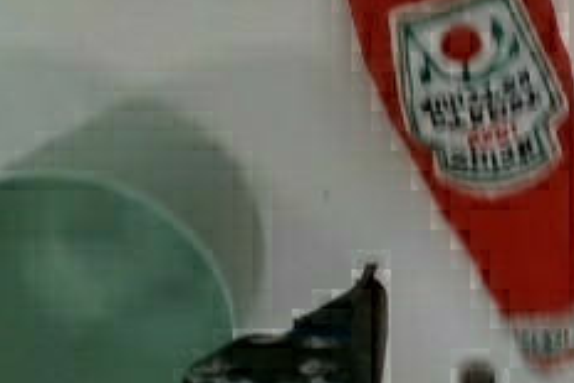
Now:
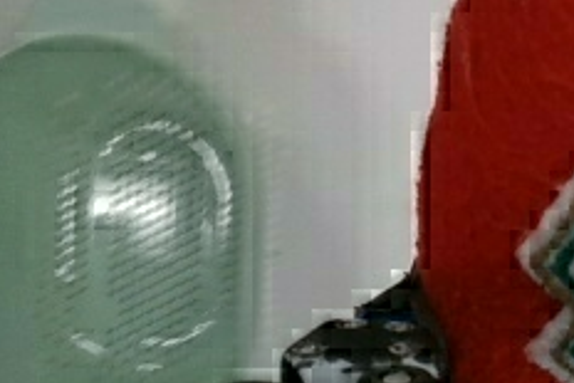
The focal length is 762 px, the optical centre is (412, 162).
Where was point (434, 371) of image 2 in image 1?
on the gripper
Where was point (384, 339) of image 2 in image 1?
on the gripper
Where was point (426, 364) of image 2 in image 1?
on the gripper
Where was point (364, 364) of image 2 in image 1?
on the gripper
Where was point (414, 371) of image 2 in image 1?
on the gripper
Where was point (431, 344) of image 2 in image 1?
on the gripper
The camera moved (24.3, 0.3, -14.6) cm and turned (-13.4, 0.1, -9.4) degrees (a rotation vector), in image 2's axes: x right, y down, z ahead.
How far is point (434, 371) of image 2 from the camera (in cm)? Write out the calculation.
In image 1: it moves with the camera, so can't triangulate
Depth ≈ 11.4 cm
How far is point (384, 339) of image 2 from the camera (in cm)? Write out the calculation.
In image 1: it moves with the camera, so can't triangulate
Depth ≈ 12.6 cm
